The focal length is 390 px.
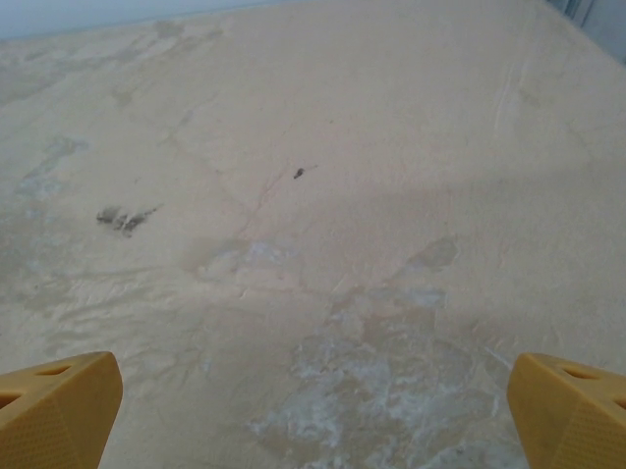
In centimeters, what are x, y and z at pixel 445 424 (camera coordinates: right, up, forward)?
(4.5, -6.5, 13.2)

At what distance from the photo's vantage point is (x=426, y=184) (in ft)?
0.667

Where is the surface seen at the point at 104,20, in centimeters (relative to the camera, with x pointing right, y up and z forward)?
(-22.0, 22.7, 40.2)

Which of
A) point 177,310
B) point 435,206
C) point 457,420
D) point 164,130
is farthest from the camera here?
point 164,130

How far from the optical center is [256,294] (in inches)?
6.71

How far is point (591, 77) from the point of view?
0.825 feet

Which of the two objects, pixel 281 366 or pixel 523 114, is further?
pixel 523 114

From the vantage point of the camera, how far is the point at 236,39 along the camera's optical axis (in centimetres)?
33.4

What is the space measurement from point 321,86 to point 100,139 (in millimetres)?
155

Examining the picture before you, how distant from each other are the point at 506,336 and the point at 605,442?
0.087m

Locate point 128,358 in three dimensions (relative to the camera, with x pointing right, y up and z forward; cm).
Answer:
(-7.6, -5.1, 15.7)

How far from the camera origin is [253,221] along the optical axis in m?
0.198

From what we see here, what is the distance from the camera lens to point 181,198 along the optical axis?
0.214 m

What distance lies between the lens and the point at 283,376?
0.147m

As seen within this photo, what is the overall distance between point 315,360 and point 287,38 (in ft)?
0.916

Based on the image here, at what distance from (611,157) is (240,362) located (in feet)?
0.703

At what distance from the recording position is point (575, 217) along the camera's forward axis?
182mm

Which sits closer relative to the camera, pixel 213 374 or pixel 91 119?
pixel 213 374

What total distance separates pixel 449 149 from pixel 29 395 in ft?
0.695

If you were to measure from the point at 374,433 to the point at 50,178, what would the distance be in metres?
0.235

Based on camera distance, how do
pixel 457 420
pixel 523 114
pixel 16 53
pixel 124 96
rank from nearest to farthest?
pixel 457 420
pixel 523 114
pixel 124 96
pixel 16 53

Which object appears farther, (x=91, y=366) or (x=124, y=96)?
(x=124, y=96)

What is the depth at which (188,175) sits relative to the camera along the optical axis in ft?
0.742
